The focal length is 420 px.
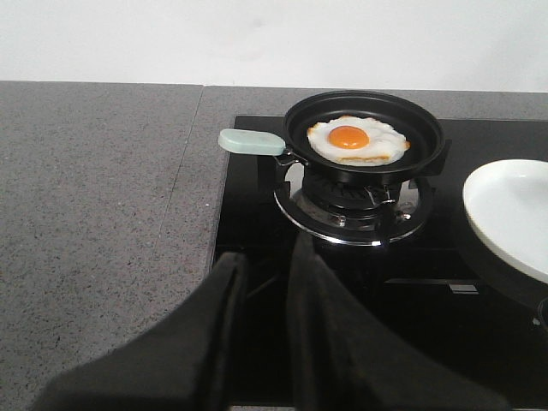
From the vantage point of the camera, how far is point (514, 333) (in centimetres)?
35.3

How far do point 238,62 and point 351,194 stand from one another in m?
0.337

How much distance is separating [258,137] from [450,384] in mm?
331

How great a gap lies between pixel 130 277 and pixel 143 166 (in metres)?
0.173

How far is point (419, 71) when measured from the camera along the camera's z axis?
2.196 ft

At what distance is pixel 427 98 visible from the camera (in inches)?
26.22

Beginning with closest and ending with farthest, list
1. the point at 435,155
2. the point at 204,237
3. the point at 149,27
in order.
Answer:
1. the point at 435,155
2. the point at 204,237
3. the point at 149,27

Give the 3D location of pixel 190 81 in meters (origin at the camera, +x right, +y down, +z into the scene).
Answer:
(-0.136, -0.173, 0.687)

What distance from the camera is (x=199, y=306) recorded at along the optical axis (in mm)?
82

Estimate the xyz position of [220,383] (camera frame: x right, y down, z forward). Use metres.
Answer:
(-0.010, 0.035, 0.076)

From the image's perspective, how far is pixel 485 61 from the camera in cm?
65.7

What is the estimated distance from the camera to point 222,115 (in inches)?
24.46

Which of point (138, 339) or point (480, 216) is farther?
point (480, 216)

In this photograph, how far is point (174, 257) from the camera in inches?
16.31

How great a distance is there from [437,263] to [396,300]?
0.211 ft

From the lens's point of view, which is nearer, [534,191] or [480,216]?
[480,216]

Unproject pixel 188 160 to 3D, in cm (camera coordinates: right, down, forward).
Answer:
(-10.9, -3.5, 53.5)

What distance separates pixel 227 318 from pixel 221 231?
35.5cm

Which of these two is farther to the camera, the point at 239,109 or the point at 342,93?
the point at 239,109

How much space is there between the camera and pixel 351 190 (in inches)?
17.15

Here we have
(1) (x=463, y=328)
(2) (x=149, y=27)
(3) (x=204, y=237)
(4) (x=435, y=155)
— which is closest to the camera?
(1) (x=463, y=328)

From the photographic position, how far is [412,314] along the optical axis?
1.200 ft

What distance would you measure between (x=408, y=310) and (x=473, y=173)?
0.198 m
